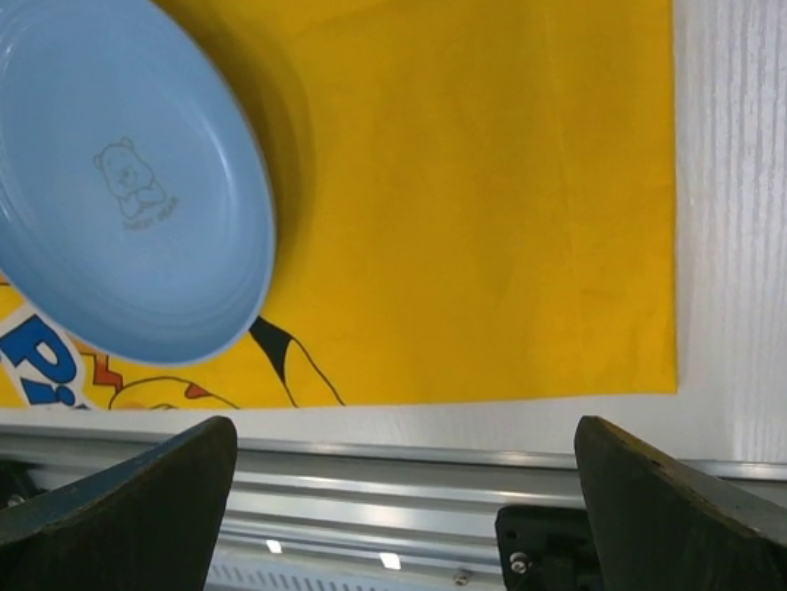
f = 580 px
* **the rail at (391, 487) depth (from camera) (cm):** 36.5
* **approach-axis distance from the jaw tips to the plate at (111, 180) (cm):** 18.2
